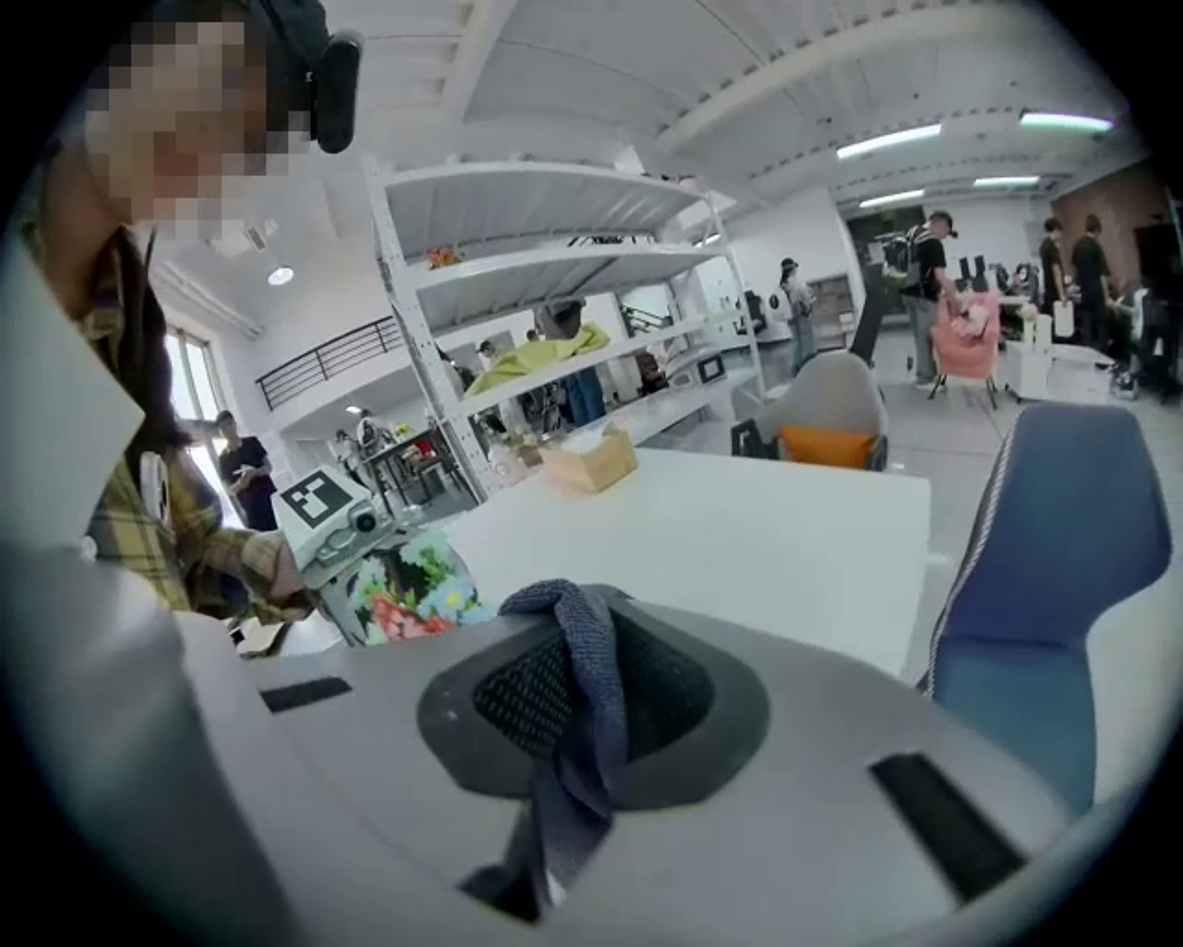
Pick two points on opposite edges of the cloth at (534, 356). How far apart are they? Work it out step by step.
True span ≈ 54.9 cm
Endpoints: (476, 378), (603, 331)
Span in the image = √((603 − 476)² + (378 − 331)²) = 135 px
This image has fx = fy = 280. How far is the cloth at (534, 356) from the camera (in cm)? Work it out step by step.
Distance from the camera = focal length × true span / span in the image = 280 × 54.9 / 135 = 113.9 cm
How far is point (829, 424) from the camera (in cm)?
78.5
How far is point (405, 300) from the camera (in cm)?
66.8
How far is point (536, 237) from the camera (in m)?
1.413
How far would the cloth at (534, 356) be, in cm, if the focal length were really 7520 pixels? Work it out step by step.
Distance from the camera = focal length × true span / span in the image = 7520 × 54.9 / 135 = 3058.1 cm
